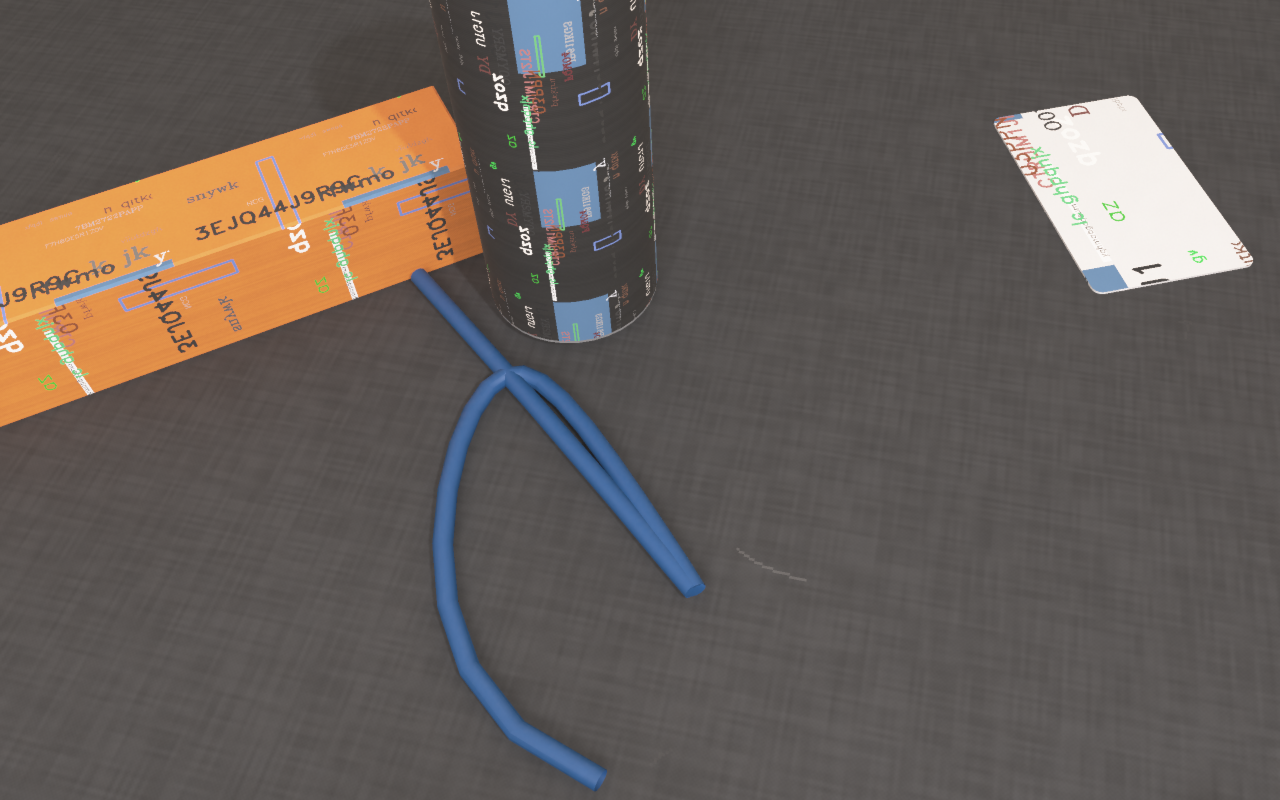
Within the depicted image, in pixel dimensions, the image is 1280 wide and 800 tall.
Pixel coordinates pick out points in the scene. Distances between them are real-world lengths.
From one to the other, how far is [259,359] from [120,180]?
108 mm

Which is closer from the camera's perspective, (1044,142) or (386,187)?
(386,187)

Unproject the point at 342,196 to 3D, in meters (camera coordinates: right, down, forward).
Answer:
(-0.089, -0.061, 0.345)

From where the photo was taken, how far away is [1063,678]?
28.7 cm

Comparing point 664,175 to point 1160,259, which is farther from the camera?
point 664,175

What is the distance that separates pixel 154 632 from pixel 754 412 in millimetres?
175

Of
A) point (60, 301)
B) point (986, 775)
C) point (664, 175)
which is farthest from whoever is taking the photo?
point (664, 175)

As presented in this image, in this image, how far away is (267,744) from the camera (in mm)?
285

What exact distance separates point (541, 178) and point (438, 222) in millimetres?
75

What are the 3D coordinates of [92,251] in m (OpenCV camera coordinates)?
(-0.159, -0.043, 0.336)

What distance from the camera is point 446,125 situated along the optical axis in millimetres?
363

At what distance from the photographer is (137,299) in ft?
1.098

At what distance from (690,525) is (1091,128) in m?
0.214

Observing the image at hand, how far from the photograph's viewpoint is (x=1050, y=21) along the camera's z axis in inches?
17.50

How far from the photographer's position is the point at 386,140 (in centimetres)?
36.0

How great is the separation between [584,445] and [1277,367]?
20.6 cm

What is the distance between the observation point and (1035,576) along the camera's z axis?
30.4cm

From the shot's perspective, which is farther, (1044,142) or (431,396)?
(1044,142)

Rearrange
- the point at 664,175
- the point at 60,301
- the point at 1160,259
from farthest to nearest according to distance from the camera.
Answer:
1. the point at 664,175
2. the point at 1160,259
3. the point at 60,301

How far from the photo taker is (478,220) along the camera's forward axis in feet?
1.089

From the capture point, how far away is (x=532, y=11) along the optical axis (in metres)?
0.259

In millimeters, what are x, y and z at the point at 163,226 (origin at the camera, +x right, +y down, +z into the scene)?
(-141, -51, 341)

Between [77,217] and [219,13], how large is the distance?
0.533 ft
